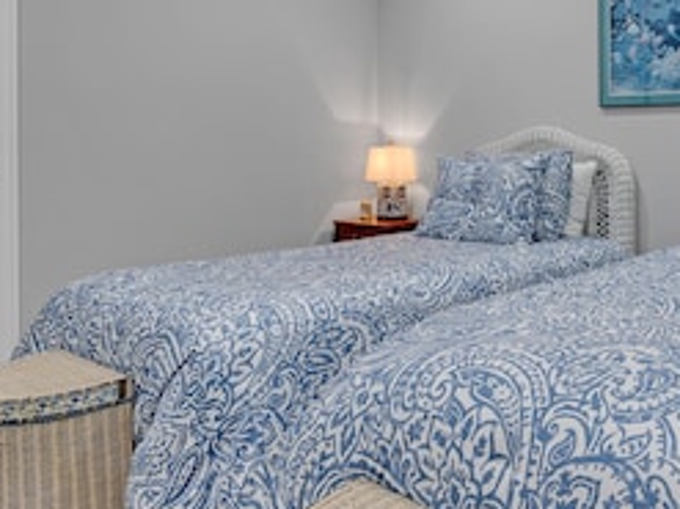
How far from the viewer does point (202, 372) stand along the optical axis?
202 centimetres

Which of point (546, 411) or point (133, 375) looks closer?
point (546, 411)

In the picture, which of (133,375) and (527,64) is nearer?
(133,375)

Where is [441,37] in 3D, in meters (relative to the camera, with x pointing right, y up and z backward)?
(0.57, 1.21, -4.23)

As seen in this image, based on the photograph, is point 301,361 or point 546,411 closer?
point 546,411

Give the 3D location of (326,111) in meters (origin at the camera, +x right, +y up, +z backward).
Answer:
(-0.05, 0.81, -4.46)

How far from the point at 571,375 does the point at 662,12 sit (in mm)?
2391

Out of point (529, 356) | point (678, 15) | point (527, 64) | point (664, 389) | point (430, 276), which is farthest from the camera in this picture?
point (527, 64)

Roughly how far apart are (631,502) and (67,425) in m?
1.45

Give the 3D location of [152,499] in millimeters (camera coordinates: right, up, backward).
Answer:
(-389, -540, -2022)

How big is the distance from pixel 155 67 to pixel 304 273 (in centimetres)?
171

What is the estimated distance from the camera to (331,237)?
4.57 metres

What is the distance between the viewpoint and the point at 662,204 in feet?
10.8

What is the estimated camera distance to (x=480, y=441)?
1381 millimetres

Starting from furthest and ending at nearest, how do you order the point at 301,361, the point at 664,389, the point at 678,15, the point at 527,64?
the point at 527,64, the point at 678,15, the point at 301,361, the point at 664,389

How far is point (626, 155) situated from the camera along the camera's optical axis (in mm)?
3392

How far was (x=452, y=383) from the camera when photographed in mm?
1493

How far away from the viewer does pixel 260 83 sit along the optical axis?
419 cm

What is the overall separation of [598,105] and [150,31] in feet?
6.94

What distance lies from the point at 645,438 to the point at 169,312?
1.39 m

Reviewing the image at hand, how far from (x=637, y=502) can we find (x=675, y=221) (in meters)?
2.41

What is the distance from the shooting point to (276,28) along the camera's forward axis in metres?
4.20

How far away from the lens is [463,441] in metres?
1.41
